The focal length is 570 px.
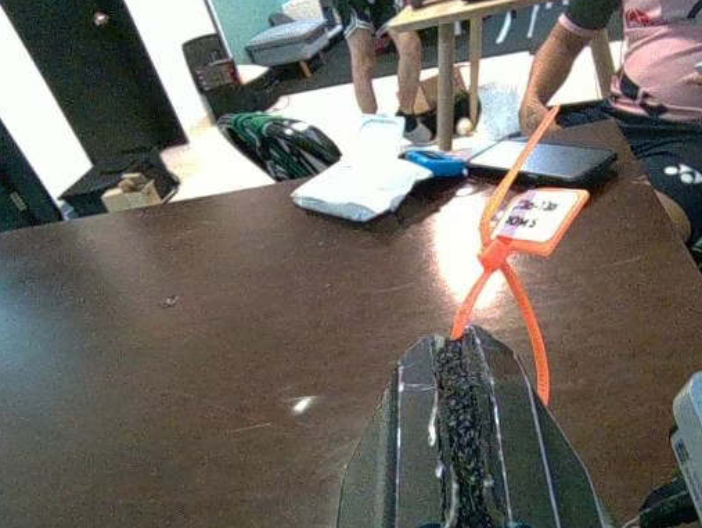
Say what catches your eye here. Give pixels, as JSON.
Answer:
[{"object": "orange tie", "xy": [500, 265]}]

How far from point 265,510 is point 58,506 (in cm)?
15.2

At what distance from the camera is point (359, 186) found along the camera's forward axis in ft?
1.98

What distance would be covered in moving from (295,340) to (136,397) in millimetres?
133

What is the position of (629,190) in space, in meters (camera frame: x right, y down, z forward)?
(0.256, -0.068, 0.504)

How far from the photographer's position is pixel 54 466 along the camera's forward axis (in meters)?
0.41

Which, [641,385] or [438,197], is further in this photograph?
[438,197]

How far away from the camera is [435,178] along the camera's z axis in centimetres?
64.0

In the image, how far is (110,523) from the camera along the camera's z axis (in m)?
0.35

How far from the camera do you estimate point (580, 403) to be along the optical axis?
320mm

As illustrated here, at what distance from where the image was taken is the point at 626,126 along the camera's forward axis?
948 mm

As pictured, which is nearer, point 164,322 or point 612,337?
point 612,337

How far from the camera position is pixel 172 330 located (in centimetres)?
52.1

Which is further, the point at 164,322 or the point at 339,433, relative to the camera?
the point at 164,322

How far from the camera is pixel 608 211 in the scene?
0.48 metres

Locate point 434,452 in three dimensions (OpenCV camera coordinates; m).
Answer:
(0.011, 0.025, 0.072)

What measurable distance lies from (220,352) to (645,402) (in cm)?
32.0

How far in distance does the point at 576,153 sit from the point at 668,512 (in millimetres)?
420
